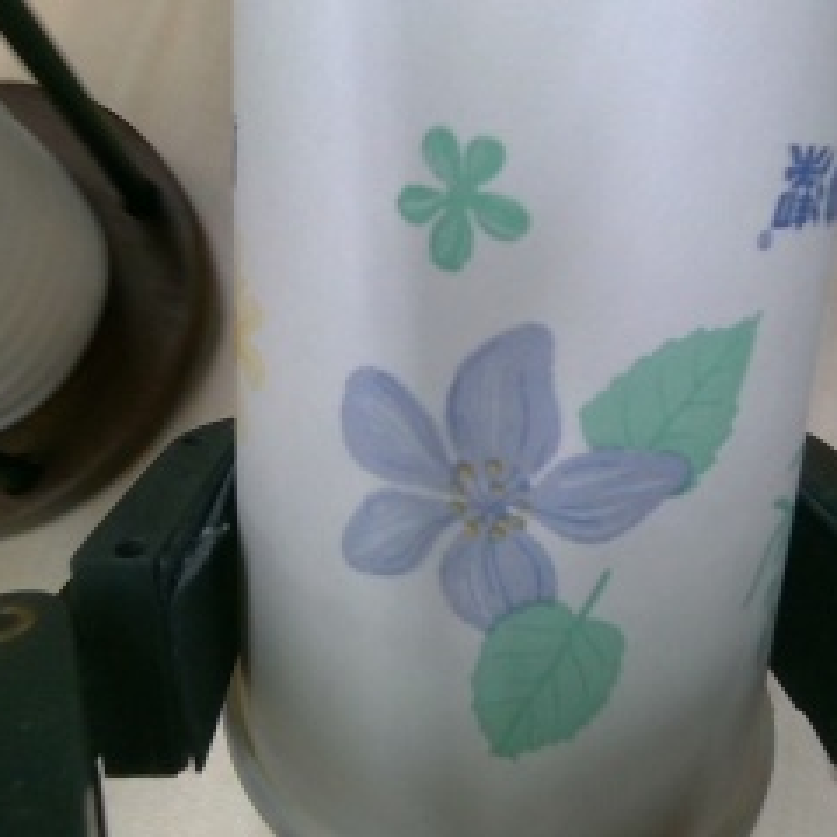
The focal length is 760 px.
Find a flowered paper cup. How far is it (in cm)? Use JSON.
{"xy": [542, 176], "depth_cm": 4.6}
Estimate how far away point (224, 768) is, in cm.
14.9
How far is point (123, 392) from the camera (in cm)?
15.7
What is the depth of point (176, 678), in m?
0.065
